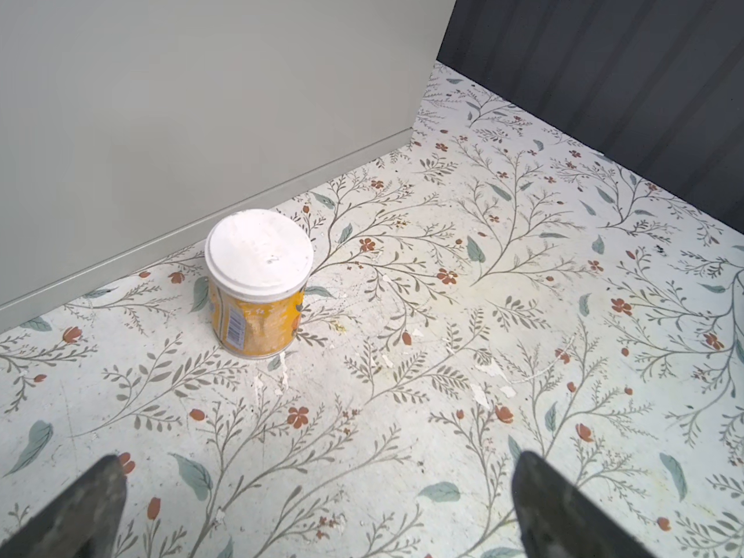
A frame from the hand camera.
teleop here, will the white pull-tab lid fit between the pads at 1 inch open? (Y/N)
N
